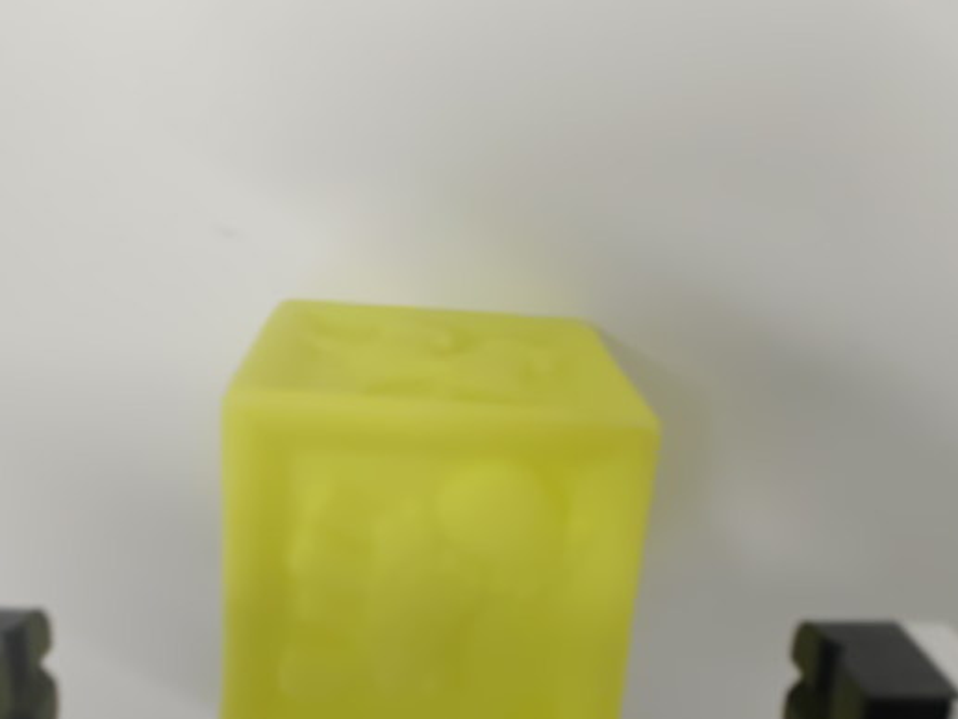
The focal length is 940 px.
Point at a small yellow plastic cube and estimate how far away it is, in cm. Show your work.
Position in the image: (438, 473)
Edge pixels: (224, 533), (637, 553)
Size in the image = √((637 - 224)² + (553 - 533)²) = 413 px
True size ≈ 5.3 cm
Distance = focal length · true size / size in the image = 940 · 5.3 / 413 = 12.1 cm
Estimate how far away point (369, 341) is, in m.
0.143
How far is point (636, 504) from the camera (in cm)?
11.9
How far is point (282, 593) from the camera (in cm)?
12.3
